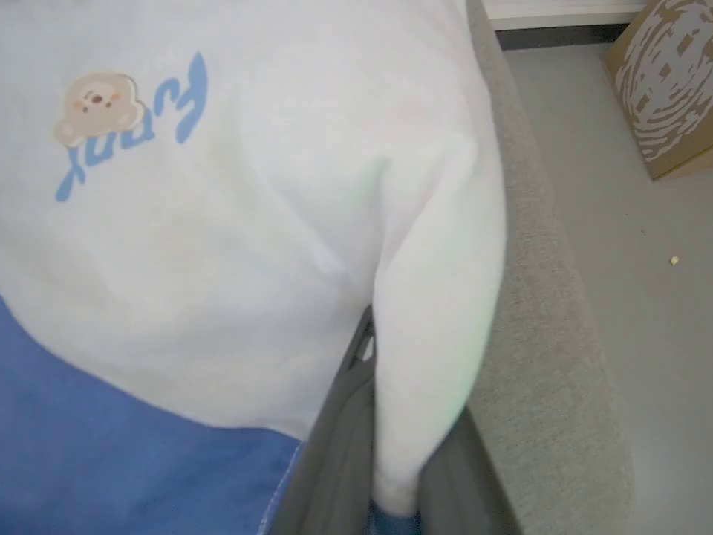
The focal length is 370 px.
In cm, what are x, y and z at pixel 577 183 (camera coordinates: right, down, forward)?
(34.5, -13.2, 54.0)

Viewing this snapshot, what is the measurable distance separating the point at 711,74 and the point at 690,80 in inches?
1.14

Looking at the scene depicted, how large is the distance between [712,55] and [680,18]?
73mm

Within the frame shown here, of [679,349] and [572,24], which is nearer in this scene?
[679,349]

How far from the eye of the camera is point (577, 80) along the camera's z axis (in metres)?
0.577

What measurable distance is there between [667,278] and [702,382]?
158 mm

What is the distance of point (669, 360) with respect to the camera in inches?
18.99

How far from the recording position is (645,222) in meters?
0.523

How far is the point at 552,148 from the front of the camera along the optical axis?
553 millimetres

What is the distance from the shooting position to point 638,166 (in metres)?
0.542

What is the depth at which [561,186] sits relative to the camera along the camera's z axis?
1.770 feet

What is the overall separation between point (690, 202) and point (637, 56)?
0.245 metres

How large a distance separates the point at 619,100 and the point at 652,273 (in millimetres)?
293

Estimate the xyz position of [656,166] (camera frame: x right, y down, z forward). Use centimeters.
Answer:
(46.9, -16.0, 52.3)

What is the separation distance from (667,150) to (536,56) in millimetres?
262

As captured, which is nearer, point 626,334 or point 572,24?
point 626,334

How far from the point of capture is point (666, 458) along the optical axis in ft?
1.500

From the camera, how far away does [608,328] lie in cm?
49.2

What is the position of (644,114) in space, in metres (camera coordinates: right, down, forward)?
(0.447, -0.240, 0.520)

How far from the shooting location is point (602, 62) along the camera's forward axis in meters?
0.583
